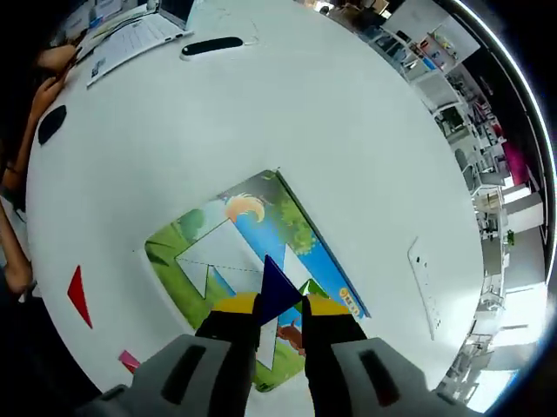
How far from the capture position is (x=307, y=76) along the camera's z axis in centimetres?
26.6

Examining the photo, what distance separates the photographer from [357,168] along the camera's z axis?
0.788ft

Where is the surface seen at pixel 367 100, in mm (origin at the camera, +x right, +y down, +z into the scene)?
(182, -230, 305)

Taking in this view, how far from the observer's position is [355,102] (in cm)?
28.6

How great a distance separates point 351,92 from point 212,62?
0.867 feet

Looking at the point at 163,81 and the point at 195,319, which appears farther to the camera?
the point at 163,81

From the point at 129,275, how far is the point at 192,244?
88mm

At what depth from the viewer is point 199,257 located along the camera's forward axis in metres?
0.139

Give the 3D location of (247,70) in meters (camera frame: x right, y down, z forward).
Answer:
(-0.053, -0.223, 0.229)

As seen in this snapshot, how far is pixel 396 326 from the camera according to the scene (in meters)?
0.205

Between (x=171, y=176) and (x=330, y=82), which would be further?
(x=330, y=82)

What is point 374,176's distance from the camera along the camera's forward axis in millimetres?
248

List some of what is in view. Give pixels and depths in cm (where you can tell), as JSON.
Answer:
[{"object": "dark blue triangle", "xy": [277, 287], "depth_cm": 12.3}, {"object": "red triangle", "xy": [78, 295]}, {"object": "green square", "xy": [315, 287], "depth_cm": 15.9}, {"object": "white table", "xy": [348, 148], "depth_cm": 24.5}, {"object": "dark mouse", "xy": [51, 124]}, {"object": "pattern sheet", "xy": [248, 269], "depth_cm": 14.8}]

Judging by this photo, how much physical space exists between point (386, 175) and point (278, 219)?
0.679ft

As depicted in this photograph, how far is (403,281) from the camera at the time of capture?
8.84 inches

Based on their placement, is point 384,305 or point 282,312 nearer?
point 282,312

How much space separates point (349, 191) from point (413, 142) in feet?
0.924

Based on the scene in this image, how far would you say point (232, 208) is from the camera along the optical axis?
158mm
